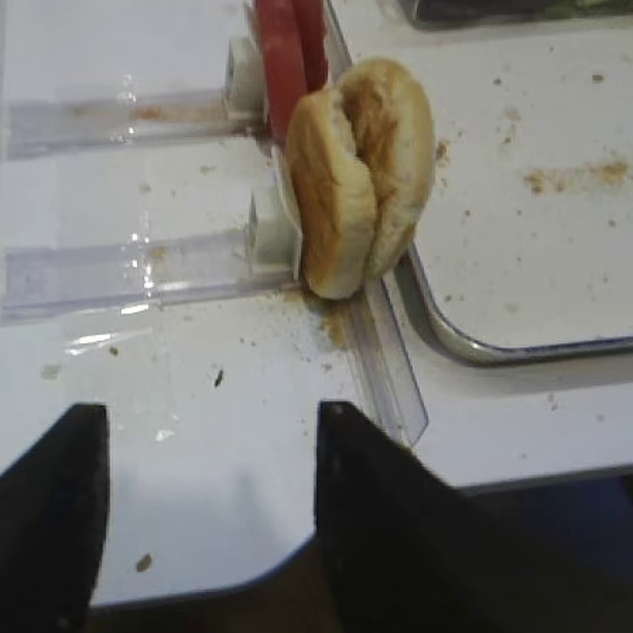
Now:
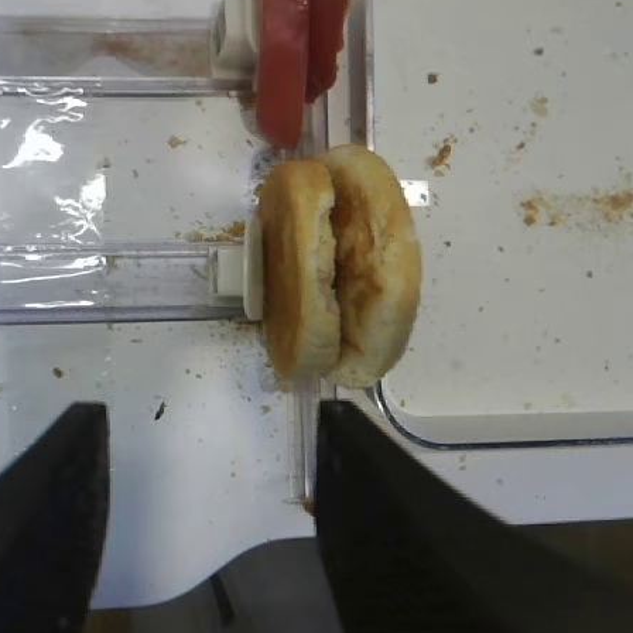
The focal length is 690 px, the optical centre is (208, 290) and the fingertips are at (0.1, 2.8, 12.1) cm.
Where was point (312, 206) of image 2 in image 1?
[325, 100]
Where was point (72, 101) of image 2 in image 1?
[116, 151]
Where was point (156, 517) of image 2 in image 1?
[228, 484]
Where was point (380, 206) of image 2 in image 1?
[379, 72]
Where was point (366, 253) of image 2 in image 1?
[378, 115]
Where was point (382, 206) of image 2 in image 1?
[380, 71]
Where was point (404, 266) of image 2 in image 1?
[411, 96]
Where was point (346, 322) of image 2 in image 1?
[377, 178]
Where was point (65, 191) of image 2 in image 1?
[113, 213]
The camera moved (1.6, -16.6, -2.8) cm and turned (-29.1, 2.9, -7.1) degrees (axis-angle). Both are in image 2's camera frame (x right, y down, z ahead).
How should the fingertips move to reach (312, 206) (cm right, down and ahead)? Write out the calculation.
Same point in image 1: (325, 100)
Lens distortion: small
Without the rotation = (325, 100) rotated by (29.1, -2.9, 7.1) degrees = (379, -359)
Disparity in y = -359 - 206 = -565 px
Pixels from centre = -359 - 290 = -649 px
Depth = (focal length · move down - pixels from centre · move ahead) / disparity = (690 · (-16.6) - (-649) · (-2.8)) / (-565) = (-11454 - 1817.2) / (-565) = -13271.2 / (-565) = 23.5 cm
Right of the camera = (x - centre x) · depth / focal length = (312 - 208) · 23.5 / 690 = 3.5 cm
Down from the camera = (y - centre y) · depth / focal length = (206 - 290) · 23.5 / 690 = -2.9 cm
From the fingertips = (right, down, depth) - fingertips = (3.5, -2.9, 23.5) - (0.1, 2.8, 12.1) = (3.4, -5.7, 11.4) cm
If I closed now, would that point be between the fingertips? no
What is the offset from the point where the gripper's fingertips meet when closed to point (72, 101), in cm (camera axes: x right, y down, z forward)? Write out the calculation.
Same point in image 1: (116, 151)
Lens distortion: small
Without the rotation = (116, 151) rotated by (29.1, -2.9, 7.1) degrees = (97, -320)
Disparity in y = -320 - 101 = -421 px
Pixels from centre = -320 - 290 = -610 px
Depth = (focal length · move down - pixels from centre · move ahead) / disparity = (690 · (-16.6) - (-610) · (-2.8)) / (-421) = (-11454 - 1708) / (-421) = -13162 / (-421) = 31.3 cm
Right of the camera = (x - centre x) · depth / focal length = (72 - 208) · 31.3 / 690 = -6.2 cm
Down from the camera = (y - centre y) · depth / focal length = (101 - 290) · 31.3 / 690 = -8.6 cm
From the fingertips = (right, down, depth) - fingertips = (-6.2, -8.6, 31.3) - (0.1, 2.8, 12.1) = (-6.3, -11.4, 19.2) cm
If I closed now, would that point be between the fingertips? no
